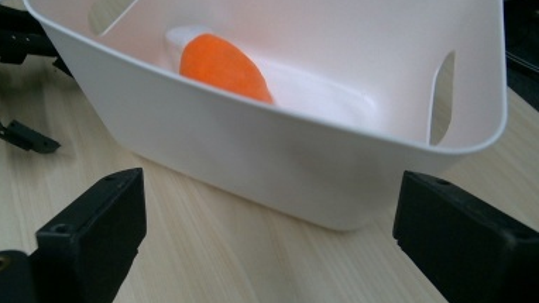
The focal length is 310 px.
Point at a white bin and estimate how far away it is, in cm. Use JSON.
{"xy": [311, 155], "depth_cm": 15.8}
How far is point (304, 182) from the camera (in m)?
0.188
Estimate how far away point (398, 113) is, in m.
0.294
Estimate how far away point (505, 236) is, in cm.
6.0
